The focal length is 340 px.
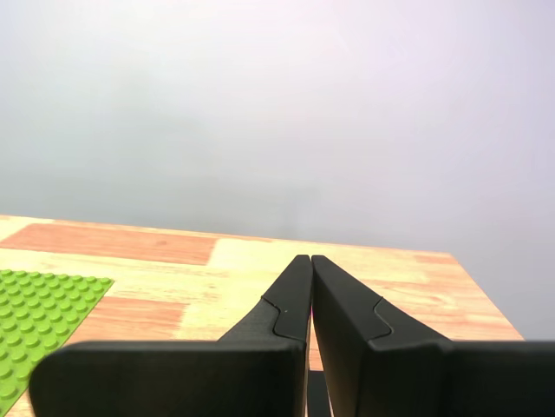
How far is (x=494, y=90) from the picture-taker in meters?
0.930

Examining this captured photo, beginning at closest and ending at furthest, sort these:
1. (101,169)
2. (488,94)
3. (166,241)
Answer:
(166,241) < (488,94) < (101,169)

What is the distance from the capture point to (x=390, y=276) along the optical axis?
0.465 m

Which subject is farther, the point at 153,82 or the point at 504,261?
the point at 504,261

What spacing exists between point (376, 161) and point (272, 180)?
1.036 ft

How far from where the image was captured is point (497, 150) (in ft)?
3.242

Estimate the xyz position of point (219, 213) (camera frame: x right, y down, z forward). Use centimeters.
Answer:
(-20.2, 1.5, 109.2)

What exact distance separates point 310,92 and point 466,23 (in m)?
0.430

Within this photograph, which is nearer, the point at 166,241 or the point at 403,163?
the point at 166,241

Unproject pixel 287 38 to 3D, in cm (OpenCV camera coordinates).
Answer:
(1.1, -44.7, 89.8)

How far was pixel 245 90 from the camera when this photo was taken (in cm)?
95.0

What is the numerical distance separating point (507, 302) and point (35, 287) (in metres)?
1.342

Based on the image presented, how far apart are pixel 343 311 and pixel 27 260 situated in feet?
1.606

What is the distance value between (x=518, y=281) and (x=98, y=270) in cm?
125.9

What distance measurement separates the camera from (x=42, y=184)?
1.065m

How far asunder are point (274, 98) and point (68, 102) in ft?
1.943

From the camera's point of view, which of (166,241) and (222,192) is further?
(222,192)

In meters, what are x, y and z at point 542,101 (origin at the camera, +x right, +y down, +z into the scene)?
(0.715, -0.295, 0.935)

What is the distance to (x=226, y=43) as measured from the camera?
90.7cm

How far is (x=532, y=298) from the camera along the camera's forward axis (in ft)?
3.825

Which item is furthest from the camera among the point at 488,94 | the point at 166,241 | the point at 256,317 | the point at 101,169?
the point at 101,169

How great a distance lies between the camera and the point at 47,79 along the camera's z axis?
95.0 cm

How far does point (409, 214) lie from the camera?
1073 millimetres
